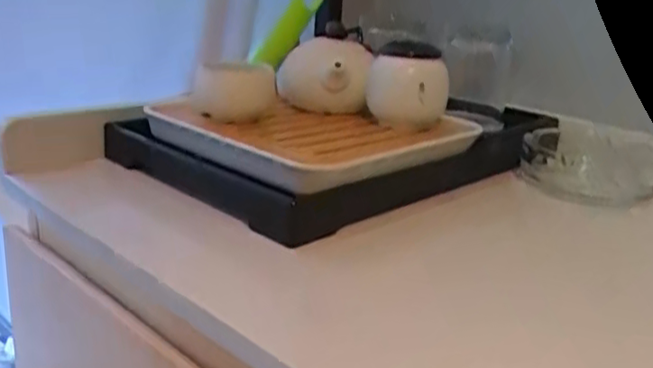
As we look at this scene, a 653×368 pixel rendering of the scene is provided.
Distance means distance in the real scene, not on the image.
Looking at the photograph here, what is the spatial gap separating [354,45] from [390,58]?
5.5cm

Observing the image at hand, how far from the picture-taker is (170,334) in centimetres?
37.9

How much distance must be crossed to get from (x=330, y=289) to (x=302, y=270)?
4.1 centimetres

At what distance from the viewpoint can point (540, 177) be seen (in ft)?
1.769

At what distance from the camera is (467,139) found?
499 millimetres

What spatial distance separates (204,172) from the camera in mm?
457

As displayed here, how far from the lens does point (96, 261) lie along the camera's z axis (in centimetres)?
40.1

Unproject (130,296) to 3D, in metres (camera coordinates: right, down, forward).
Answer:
(-0.118, 0.067, 0.389)

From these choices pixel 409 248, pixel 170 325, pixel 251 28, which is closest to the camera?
pixel 170 325

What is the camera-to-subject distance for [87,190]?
498 mm

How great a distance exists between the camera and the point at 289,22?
25.16 inches

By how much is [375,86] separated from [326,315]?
0.177 m

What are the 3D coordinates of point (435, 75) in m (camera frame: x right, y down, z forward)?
(0.083, -0.083, 0.498)

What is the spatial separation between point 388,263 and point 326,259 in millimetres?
72

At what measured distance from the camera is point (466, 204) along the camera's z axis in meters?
0.499

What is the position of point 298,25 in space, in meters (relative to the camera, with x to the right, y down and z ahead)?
(-0.028, -0.160, 0.657)

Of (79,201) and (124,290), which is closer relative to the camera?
(124,290)

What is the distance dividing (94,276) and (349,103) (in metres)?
0.255

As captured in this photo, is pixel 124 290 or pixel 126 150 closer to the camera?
pixel 124 290

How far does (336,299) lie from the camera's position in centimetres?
45.8

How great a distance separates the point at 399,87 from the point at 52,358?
0.352 meters

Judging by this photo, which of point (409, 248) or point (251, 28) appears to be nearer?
point (409, 248)

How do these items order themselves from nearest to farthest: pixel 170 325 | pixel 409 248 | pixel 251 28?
pixel 170 325 → pixel 409 248 → pixel 251 28
